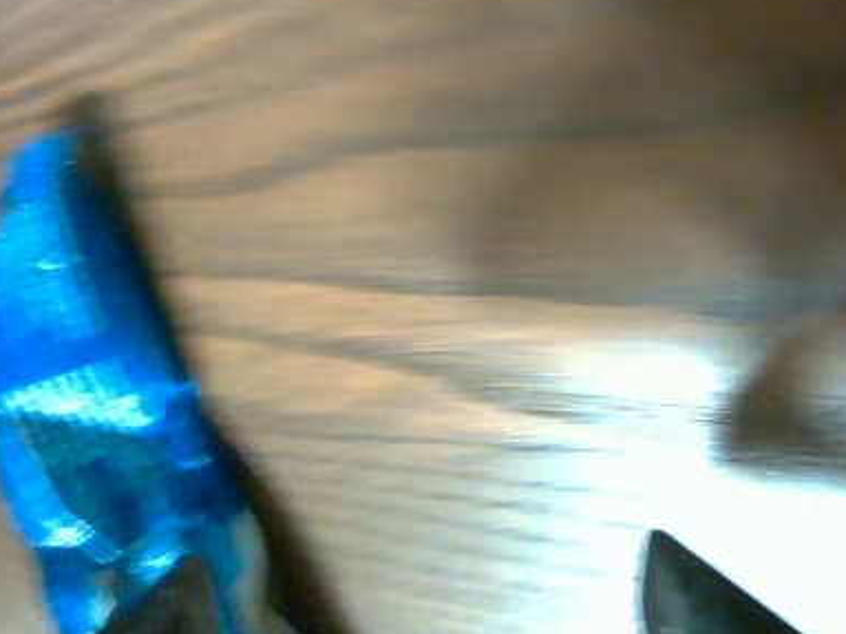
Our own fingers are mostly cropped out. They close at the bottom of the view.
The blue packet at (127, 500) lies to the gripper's left.
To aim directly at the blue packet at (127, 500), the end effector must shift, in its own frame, down.
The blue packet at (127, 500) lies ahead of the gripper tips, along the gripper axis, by 0.06 meters.
